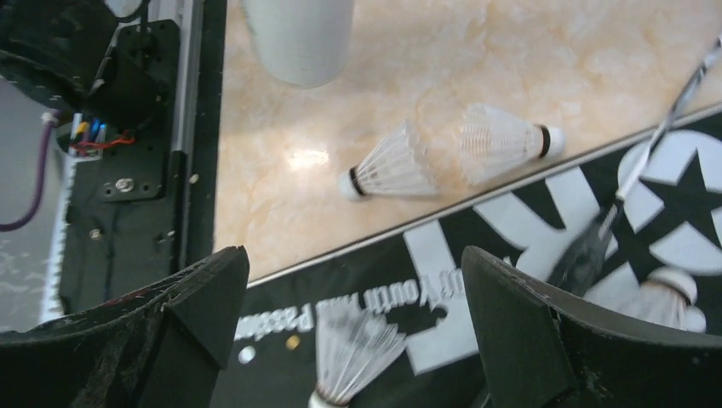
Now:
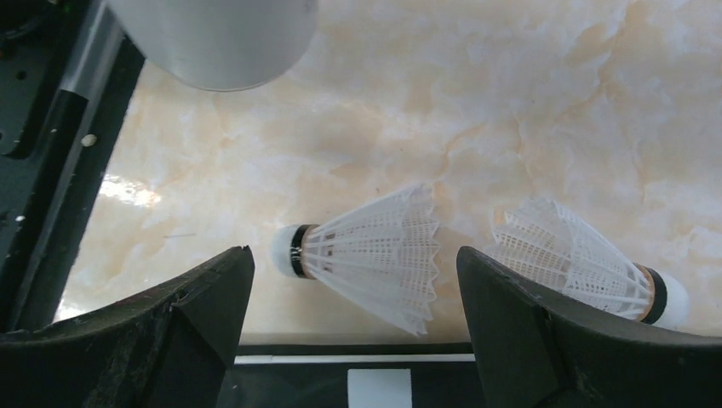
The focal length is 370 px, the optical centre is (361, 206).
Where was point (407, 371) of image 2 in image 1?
[435, 223]
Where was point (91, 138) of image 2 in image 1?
[195, 176]
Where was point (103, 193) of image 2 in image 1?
[219, 200]
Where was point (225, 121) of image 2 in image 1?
[282, 135]
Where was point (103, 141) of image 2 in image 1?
[203, 176]
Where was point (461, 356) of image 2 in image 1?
[464, 204]
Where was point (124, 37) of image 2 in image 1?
[200, 111]
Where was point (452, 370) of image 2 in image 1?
[459, 214]
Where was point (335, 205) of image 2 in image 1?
[364, 157]
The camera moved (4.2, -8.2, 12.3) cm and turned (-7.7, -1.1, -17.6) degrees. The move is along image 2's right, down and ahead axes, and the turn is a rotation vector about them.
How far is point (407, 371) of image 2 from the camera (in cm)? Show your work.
Match in image 1: (435, 223)
Lens distortion: small
With the camera's turn undone = (435, 223) rotated by (7.7, 1.1, 17.6) degrees = (441, 197)
Parallax in y = 197 - 371 = -174 px
Pixels from centre = 197 - 206 = -9 px
Depth = (focal length · move down - pixels from centre · move ahead) / parallax = (370 · (-8.2) - (-9) · 12.3) / (-174) = (-3034 - (-110.7)) / (-174) = -2923.3 / (-174) = 16.8 cm
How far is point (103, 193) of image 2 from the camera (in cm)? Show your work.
Match in image 1: (219, 200)
Lens distortion: small
With the camera's turn undone = (219, 200) rotated by (7.7, 1.1, 17.6) degrees = (241, 108)
Parallax in x = 241 - 103 = 138 px
Pixels from centre = 241 - 361 = -120 px
Depth = (focal length · move right - pixels from centre · move ahead) / parallax = (370 · 4.2 - (-120) · 12.3) / 138 = (1554 - (-1476)) / 138 = 3030 / 138 = 22.0 cm
